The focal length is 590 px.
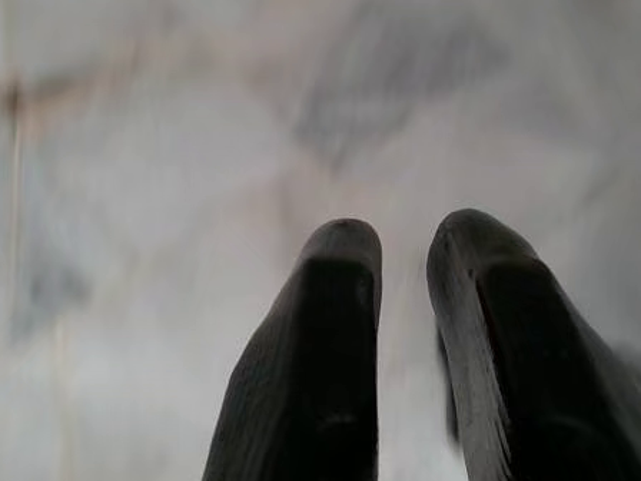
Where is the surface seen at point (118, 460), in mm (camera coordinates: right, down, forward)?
(-234, 255, 707)

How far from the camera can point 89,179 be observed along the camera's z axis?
2.397ft

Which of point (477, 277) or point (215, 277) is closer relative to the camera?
point (477, 277)

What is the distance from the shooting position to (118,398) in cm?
70.7

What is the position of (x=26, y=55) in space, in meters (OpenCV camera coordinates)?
(-0.385, -0.243, 0.768)

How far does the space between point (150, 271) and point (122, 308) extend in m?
0.056

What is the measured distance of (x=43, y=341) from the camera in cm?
72.7

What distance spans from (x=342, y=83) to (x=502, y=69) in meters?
0.188

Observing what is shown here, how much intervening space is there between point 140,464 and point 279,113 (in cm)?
43.9

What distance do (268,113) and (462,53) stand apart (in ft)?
0.790

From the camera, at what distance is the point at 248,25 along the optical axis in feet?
2.360

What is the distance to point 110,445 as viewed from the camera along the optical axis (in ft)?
2.324

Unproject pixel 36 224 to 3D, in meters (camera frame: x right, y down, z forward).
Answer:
(-0.349, -0.021, 0.736)

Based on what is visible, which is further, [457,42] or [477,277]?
[457,42]

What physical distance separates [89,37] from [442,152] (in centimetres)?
48.4

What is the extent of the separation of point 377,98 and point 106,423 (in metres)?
0.494

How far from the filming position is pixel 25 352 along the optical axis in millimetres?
733

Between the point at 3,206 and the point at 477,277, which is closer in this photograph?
the point at 477,277

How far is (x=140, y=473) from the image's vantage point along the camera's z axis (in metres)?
0.701

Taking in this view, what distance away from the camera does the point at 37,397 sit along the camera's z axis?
729 millimetres

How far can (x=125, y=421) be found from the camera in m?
0.705
